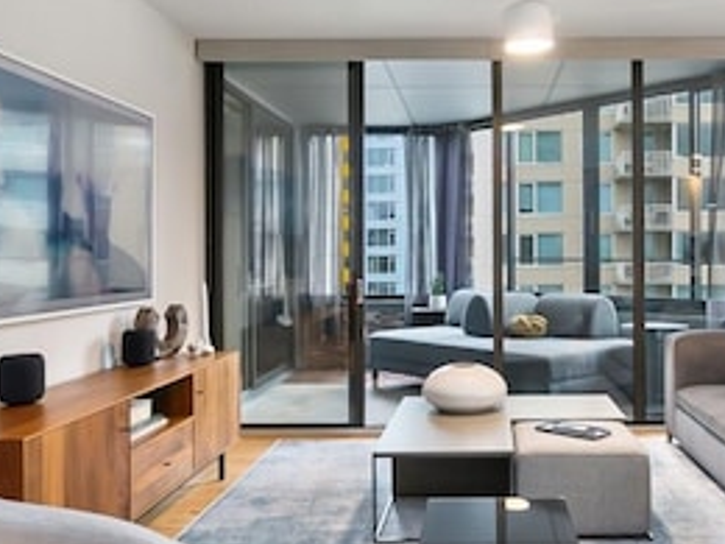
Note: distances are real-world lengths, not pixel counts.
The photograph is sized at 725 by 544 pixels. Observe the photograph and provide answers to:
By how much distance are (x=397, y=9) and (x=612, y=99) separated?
5.24ft

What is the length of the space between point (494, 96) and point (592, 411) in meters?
2.37

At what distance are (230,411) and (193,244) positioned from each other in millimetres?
1292

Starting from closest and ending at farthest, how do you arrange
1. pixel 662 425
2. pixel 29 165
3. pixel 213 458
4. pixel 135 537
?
1. pixel 135 537
2. pixel 29 165
3. pixel 213 458
4. pixel 662 425

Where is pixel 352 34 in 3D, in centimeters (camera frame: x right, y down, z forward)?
(-4, -141, 523)

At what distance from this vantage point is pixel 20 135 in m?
3.41

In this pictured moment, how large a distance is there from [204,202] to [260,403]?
1327mm

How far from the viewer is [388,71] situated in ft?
18.2

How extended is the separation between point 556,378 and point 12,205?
130 inches

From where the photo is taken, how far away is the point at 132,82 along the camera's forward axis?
15.0ft

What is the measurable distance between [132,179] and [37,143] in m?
0.89

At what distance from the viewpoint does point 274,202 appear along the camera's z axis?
5.71 metres

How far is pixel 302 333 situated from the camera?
5741 mm

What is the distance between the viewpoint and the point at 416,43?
17.2ft

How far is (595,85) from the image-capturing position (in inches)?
211

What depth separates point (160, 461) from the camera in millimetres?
3655

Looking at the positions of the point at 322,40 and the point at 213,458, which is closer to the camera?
the point at 213,458

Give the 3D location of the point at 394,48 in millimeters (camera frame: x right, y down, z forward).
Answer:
(215, -1354, 5291)

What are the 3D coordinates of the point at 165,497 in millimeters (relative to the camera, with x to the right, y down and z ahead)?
(-808, 958, 3848)

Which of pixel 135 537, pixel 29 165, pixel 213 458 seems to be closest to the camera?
pixel 135 537

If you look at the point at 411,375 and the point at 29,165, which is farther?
the point at 411,375

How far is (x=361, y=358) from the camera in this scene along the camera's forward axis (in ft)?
18.2

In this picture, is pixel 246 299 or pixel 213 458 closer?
pixel 213 458
